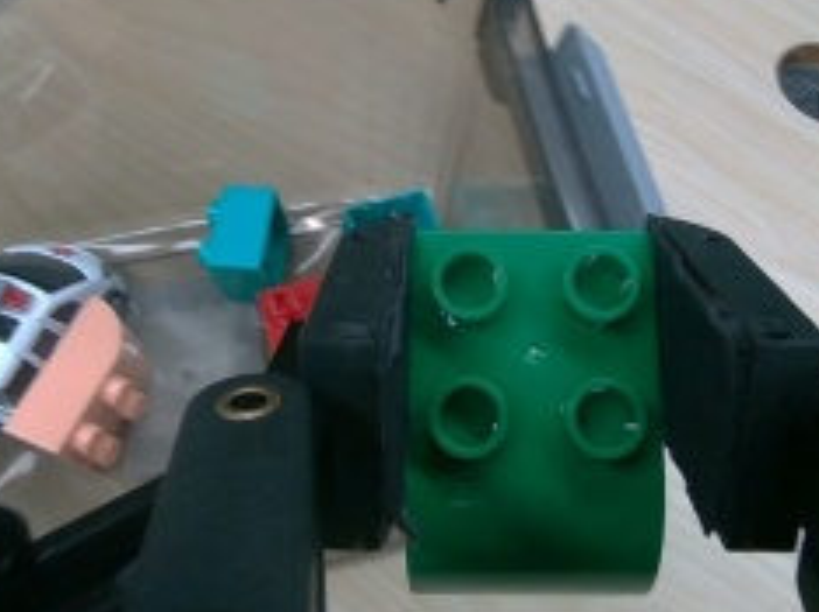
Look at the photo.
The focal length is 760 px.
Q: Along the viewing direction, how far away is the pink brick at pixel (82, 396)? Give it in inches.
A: 9.2 in
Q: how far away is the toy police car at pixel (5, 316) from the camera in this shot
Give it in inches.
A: 9.3 in
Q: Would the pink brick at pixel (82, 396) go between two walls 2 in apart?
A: yep
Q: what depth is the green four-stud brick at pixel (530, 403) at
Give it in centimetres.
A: 9.0 cm
